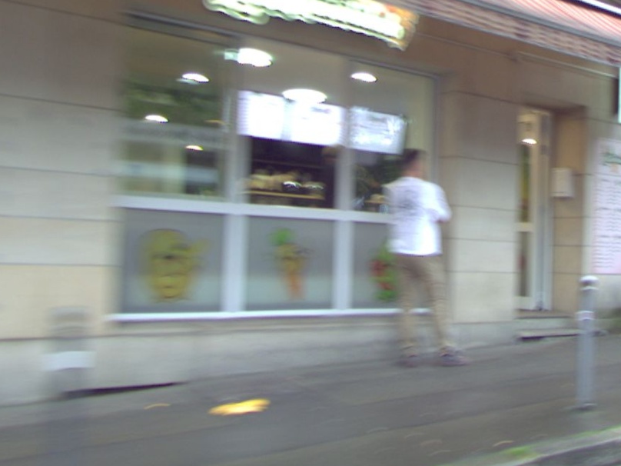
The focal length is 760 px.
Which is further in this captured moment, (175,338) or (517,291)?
(517,291)

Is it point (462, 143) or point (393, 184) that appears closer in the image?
point (393, 184)

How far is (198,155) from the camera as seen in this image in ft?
40.8

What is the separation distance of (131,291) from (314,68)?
12.0ft

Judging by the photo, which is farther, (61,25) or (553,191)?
(553,191)

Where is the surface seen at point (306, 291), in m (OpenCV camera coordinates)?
(-0.02, 0.50, 6.79)

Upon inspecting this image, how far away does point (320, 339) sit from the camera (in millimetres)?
6446

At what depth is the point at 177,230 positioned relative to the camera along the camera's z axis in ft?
20.3

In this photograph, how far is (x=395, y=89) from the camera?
31.0 ft

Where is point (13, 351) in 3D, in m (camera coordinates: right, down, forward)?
(-1.95, 0.75, 5.22)

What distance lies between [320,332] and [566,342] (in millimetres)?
2729

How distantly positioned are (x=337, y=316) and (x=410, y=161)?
57.6 inches

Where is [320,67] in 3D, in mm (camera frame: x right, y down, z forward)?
(121, -1765, 8426)

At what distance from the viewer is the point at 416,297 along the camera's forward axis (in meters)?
6.68

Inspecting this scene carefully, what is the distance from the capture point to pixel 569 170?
8524 millimetres

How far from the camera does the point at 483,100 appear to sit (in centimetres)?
744

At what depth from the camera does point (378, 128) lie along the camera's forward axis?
10.7 metres

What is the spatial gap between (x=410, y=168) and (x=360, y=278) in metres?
1.13

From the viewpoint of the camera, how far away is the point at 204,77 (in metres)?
8.01

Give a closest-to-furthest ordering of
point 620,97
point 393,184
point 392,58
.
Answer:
point 393,184 < point 392,58 < point 620,97

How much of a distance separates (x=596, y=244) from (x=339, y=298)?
3.34 metres

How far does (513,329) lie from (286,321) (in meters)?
2.59

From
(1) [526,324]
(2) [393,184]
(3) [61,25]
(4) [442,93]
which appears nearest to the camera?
(3) [61,25]
